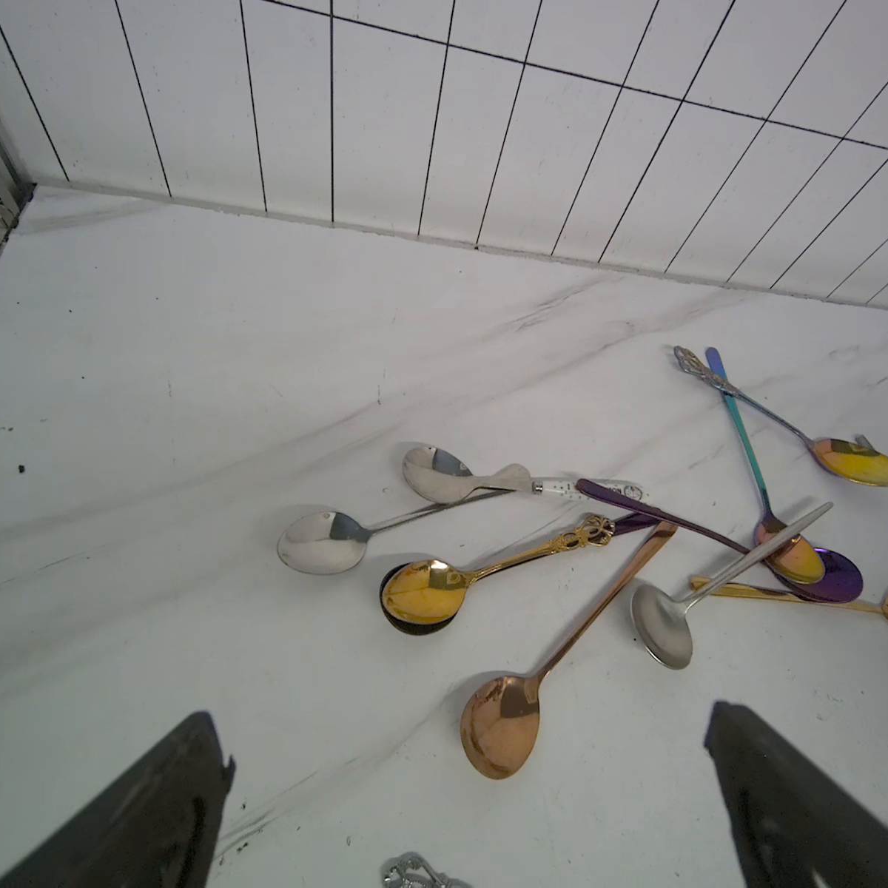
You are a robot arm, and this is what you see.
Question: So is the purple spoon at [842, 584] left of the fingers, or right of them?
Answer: Should be right.

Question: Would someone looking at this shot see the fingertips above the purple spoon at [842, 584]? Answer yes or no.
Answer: No.

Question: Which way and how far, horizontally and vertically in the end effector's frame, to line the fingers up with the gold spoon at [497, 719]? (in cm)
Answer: It's 2.2 centimetres to the right and 14.9 centimetres down.

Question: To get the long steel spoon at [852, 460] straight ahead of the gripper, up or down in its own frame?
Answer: It's down in the gripper's frame.

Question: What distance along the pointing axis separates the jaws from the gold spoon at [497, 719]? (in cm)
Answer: 11.0 centimetres more.

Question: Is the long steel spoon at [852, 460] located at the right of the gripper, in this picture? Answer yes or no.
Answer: yes

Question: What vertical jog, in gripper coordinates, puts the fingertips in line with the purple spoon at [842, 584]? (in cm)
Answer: Shift 14.7 centimetres down.

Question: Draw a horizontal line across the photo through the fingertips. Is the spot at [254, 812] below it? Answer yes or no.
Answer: Yes.

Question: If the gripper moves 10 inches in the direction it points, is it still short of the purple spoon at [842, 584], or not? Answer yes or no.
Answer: no

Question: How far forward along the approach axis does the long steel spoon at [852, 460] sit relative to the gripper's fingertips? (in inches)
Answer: The long steel spoon at [852, 460]: 11.5 inches.

